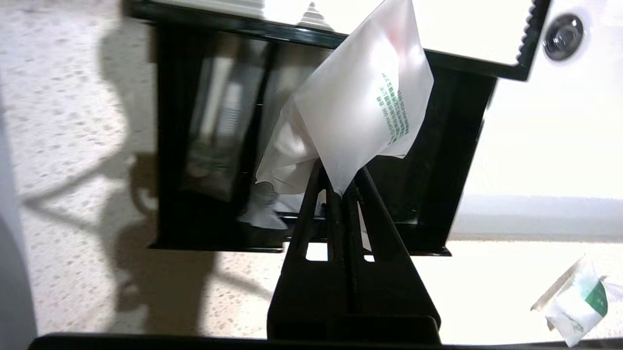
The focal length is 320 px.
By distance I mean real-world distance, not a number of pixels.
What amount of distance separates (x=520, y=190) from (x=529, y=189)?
0.034 feet

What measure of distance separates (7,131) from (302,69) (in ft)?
0.641

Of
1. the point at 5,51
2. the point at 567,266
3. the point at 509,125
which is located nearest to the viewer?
the point at 5,51

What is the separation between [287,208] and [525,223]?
25.0 centimetres

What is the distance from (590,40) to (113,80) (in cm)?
38.7

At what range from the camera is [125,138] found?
21.8 centimetres

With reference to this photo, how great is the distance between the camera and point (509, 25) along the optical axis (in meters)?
0.180

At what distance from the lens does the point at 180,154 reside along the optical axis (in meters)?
0.204

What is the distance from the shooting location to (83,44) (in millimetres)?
199

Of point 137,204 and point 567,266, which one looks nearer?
point 137,204

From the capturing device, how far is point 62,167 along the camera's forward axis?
0.706 ft

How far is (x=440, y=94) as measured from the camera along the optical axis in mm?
236

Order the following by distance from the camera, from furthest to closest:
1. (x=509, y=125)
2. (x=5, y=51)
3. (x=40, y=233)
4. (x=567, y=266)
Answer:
(x=567, y=266) > (x=509, y=125) > (x=40, y=233) > (x=5, y=51)

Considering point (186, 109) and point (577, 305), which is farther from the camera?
point (577, 305)

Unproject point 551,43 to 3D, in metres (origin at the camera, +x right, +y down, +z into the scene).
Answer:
(0.206, -0.116, 0.271)

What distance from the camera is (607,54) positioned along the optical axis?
28.4 centimetres

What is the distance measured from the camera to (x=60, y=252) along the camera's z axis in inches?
9.09

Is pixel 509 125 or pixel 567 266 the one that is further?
pixel 567 266

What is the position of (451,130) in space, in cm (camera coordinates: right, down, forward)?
(10.5, -3.6, 23.8)

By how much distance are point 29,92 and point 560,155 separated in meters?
0.436

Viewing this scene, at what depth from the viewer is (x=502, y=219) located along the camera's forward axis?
0.312m

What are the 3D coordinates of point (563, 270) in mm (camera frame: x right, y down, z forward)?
(266, 99, 332)

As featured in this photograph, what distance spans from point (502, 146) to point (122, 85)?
0.312m
